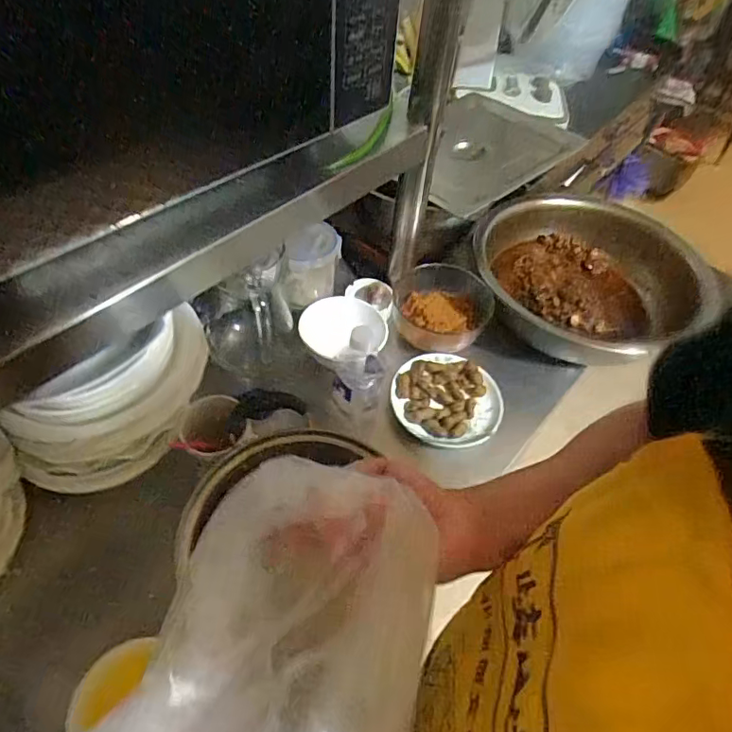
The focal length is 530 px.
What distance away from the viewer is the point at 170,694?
0.217m

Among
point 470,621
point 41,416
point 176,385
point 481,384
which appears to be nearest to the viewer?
point 470,621

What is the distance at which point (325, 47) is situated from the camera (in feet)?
1.532

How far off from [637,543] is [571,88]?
1346mm

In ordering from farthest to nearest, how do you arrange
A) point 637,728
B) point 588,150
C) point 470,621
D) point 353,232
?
point 588,150 > point 353,232 > point 470,621 > point 637,728

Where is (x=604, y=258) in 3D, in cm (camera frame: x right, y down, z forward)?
(42.2, -19.1, 94.3)

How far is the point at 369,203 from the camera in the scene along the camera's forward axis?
0.815 m

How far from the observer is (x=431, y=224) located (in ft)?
2.680

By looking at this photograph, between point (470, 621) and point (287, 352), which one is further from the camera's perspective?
point (287, 352)

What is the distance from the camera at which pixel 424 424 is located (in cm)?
72.0

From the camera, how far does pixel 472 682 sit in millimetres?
337

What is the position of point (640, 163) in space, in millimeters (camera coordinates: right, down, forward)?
(935, -693, 1808)

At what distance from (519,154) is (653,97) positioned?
0.846 meters

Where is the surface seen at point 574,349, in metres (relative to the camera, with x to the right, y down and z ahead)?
(0.303, -0.025, 0.777)

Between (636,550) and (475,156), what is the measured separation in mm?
836

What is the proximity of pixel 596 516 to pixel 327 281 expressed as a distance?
61.9 centimetres

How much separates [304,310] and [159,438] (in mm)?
287

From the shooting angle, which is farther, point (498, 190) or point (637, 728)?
point (498, 190)

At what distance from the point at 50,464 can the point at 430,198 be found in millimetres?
621

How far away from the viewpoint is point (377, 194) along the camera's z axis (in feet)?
2.610

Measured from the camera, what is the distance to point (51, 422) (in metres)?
0.520

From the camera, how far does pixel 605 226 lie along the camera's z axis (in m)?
0.945

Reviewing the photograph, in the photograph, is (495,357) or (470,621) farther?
(495,357)
